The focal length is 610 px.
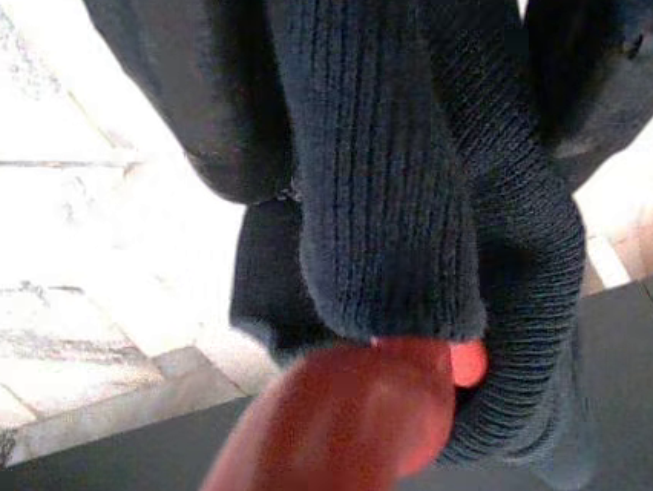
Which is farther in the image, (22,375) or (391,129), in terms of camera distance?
(22,375)

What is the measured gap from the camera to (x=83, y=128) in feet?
2.922

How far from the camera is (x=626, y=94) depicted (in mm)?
67

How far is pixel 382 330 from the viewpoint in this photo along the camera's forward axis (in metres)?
0.062

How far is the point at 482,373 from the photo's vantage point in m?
0.082

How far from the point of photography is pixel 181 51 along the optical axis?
0.206 ft

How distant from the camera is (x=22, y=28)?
812 mm

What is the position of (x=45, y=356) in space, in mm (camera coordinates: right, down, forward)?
(-510, 202, 1165)

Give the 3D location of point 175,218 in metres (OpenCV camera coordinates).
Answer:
(-0.233, -0.042, 0.977)

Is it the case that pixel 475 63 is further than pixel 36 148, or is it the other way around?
pixel 36 148

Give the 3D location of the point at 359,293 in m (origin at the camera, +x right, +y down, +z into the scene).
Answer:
(0.003, 0.005, 0.063)

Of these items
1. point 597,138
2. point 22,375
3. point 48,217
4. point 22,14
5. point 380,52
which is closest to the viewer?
point 380,52

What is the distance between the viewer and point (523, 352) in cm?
8.2

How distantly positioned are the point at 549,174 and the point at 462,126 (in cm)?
1.7

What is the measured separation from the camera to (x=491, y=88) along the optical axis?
0.241ft

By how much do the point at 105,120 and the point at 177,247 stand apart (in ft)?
0.755

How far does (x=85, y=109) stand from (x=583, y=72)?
0.898 m

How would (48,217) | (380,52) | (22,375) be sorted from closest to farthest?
(380,52)
(48,217)
(22,375)

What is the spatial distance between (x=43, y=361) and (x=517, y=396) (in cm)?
123.4

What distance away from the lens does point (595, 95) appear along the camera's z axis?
0.224 ft

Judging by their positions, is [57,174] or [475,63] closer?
[475,63]

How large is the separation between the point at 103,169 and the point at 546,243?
921 millimetres

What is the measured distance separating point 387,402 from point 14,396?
53.03 inches
